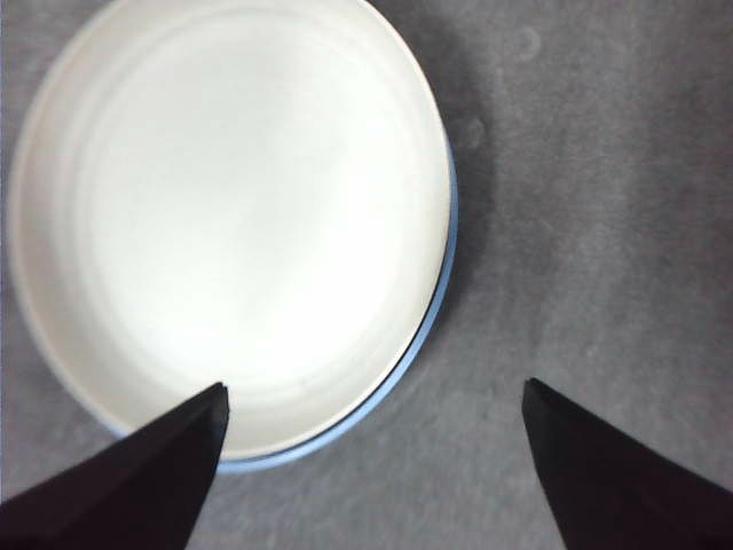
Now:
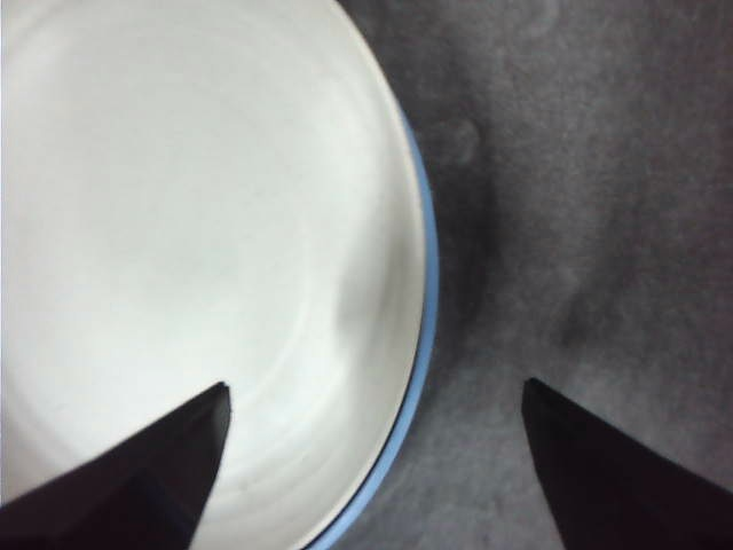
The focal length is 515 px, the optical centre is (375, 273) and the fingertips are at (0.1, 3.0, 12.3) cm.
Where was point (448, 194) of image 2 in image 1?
[461, 169]
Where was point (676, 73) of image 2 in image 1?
[620, 88]
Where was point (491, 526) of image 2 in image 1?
[489, 406]
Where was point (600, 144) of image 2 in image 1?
[568, 135]
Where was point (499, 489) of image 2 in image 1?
[495, 379]
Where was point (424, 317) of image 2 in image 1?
[444, 260]
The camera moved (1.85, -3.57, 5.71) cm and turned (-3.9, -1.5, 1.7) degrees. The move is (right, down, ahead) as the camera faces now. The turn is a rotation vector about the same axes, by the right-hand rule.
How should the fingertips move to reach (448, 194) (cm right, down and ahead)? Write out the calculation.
Same point in image 1: (461, 169)
Lens distortion: small
Without the rotation = (461, 169) rotated by (3.9, 1.5, -1.7) degrees = (473, 129)
Parallax in y = 129 - 194 = -65 px
Pixels from centre = 129 - 273 = -144 px
Depth = (focal length * move down - pixels from centre * move ahead) / parallax = (515 * (-3.57) - (-144) * 5.71) / (-65) = (-1838.55 - (-822.24)) / (-65) = -1016.31 / (-65) = 15.6 cm
Right of the camera = (x - centre x) * depth / focal length = (448 - 375) * 15.6 / 515 = 2.2 cm
Down from the camera = (y - centre y) * depth / focal length = (194 - 273) * 15.6 / 515 = -2.4 cm
From the fingertips = (right, down, depth) - fingertips = (2.2, -2.4, 15.6) - (0.1, 3.0, 12.3) = (2.1, -5.4, 3.3) cm
Between the fingers? no
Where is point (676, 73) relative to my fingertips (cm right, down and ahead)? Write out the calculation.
Same point in image 1: (620, 88)
Lens distortion: small
Without the rotation = (620, 88) rotated by (3.9, 1.5, -1.7) degrees = (638, 37)
Parallax in x = 638 - 676 = -38 px
Pixels from centre = 638 - 375 = 263 px
Depth = (focal length * move right - pixels from centre * move ahead) / parallax = (515 * 1.85 - 263 * 5.71) / (-38) = (952.75 - 1501.73) / (-38) = -548.98 / (-38) = 14.4 cm
Right of the camera = (x - centre x) * depth / focal length = (676 - 375) * 14.4 / 515 = 8.4 cm
Down from the camera = (y - centre y) * depth / focal length = (73 - 273) * 14.4 / 515 = -5.6 cm
From the fingertips = (right, down, depth) - fingertips = (8.4, -5.6, 14.4) - (0.1, 3.0, 12.3) = (8.3, -8.6, 2.1) cm
Between the fingers? no
